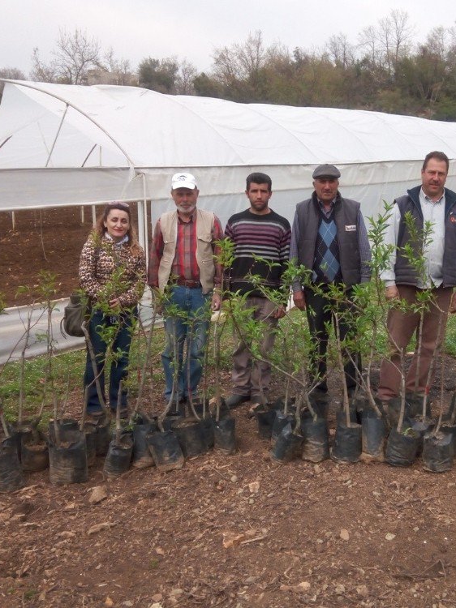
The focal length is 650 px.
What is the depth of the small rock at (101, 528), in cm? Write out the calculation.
Endpoints: (86, 533), (116, 523)
True span ≈ 15.7 cm
Span in the image = √((116 − 86)² + (533 − 523)²) = 32 px
Depth = focal length × true span ÷ span in the image = 650 × 15.7 ÷ 32 = 318.9 cm
